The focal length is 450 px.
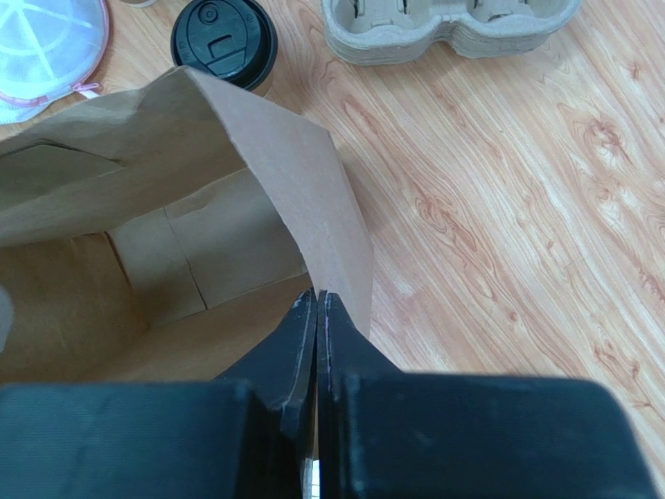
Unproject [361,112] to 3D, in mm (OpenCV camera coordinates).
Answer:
(30, -143, 467)

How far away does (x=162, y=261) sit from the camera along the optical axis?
0.430 metres

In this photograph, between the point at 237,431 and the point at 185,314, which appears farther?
the point at 185,314

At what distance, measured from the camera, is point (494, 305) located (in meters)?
0.478

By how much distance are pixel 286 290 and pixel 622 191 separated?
36.3cm

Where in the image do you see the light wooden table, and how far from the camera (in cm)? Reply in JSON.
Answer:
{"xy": [556, 208], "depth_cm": 47.2}

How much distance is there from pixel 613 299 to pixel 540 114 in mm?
208

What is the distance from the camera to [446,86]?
46.5 centimetres

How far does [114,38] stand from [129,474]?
1.770 feet

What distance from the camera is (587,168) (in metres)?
0.469

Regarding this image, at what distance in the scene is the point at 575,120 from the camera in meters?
0.467

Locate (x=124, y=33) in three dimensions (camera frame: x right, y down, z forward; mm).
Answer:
(-221, -229, 461)

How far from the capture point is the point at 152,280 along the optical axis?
433mm

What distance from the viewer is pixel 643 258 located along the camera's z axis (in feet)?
1.557

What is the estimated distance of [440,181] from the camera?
18.52 inches

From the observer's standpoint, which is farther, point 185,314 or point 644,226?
point 644,226

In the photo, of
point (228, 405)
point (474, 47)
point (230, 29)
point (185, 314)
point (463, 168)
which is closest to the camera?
point (228, 405)

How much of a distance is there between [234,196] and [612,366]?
1.414ft
